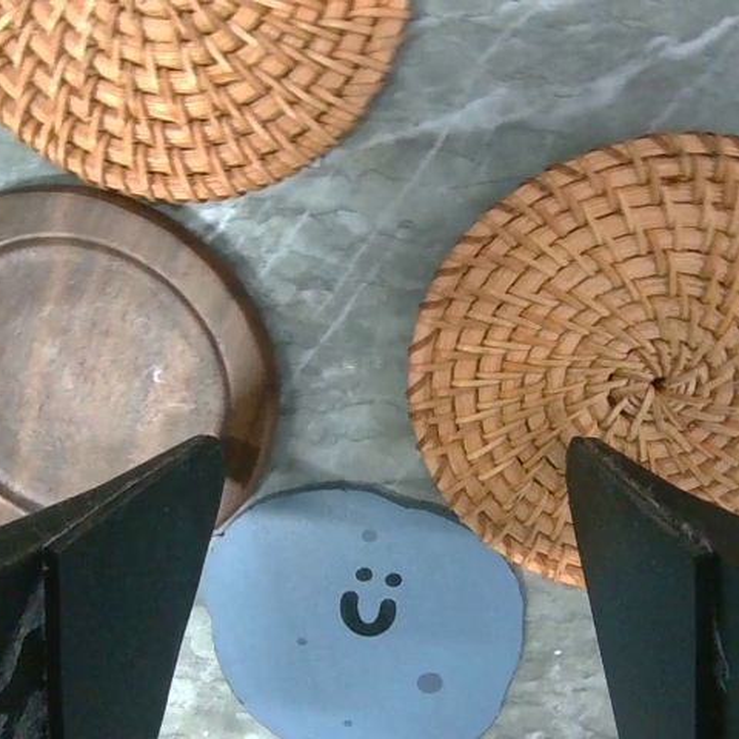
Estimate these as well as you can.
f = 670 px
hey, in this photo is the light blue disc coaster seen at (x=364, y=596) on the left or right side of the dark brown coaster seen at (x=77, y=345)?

Right

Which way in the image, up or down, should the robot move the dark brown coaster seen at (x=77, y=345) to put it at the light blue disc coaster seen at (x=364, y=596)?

Down

